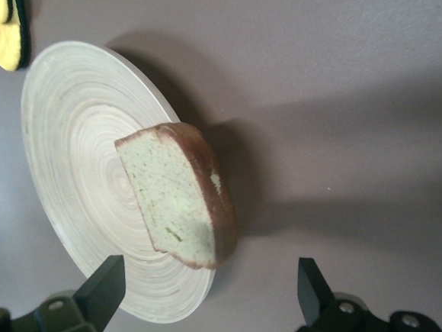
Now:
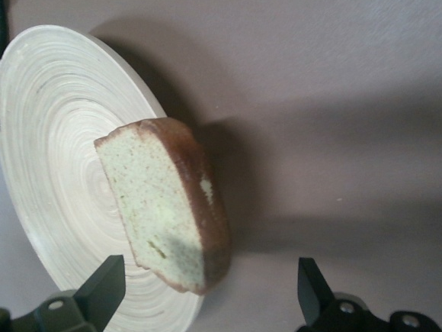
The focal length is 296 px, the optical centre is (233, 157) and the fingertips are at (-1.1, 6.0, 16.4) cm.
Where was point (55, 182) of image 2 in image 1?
[77, 178]
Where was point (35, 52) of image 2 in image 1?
[60, 63]
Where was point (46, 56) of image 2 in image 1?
[69, 67]
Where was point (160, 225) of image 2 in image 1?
[177, 213]
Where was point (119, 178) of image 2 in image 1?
[138, 174]
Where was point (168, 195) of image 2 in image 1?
[183, 187]
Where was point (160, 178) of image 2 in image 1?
[177, 173]
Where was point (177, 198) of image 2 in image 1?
[191, 189]
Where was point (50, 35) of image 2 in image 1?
[74, 49]
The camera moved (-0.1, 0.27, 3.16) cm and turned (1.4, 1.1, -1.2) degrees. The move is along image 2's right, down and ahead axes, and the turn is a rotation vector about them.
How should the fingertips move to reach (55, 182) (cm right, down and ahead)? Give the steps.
Match in image 1: (77, 178)
Lens distortion: small
Corrected for the turn = (77, 178) rotated by (-1.4, -1.1, 1.2) degrees = (69, 182)
Disparity in x = 69 - 55 = 14 px
Pixels from centre = 69 - 233 = -164 px
Depth = (focal length * move right - pixels from centre * move ahead) / disparity = (296 * (-0.1) - (-164) * 3.16) / 14 = (-29.6 - (-518.24)) / 14 = 488.64 / 14 = 34.9 cm
Right of the camera ~ -21.3 cm
Down from the camera ~ 3.0 cm
From the fingertips = (right, down, depth) - fingertips = (-21.3, 3.0, 34.9) - (-1.1, 6.0, 16.4) = (-20.2, -3.0, 18.5) cm
Would the fingertips close on that exact spot? no
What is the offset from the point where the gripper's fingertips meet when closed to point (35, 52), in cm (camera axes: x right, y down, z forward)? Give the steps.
Match in image 1: (60, 63)
Lens distortion: small
Corrected for the turn = (60, 63) rotated by (-1.4, -1.1, 1.2) degrees = (56, 66)
Disparity in x = 56 - 35 = 21 px
Pixels from centre = 56 - 233 = -177 px
Depth = (focal length * move right - pixels from centre * move ahead) / disparity = (296 * (-0.1) - (-177) * 3.16) / 21 = (-29.6 - (-559.32)) / 21 = 529.72 / 21 = 25.2 cm
Right of the camera ~ -17.1 cm
Down from the camera ~ -9.1 cm
From the fingertips = (right, down, depth) - fingertips = (-17.1, -9.1, 25.2) - (-1.1, 6.0, 16.4) = (-16.0, -15.1, 8.8) cm
Would the fingertips close on that exact spot? no
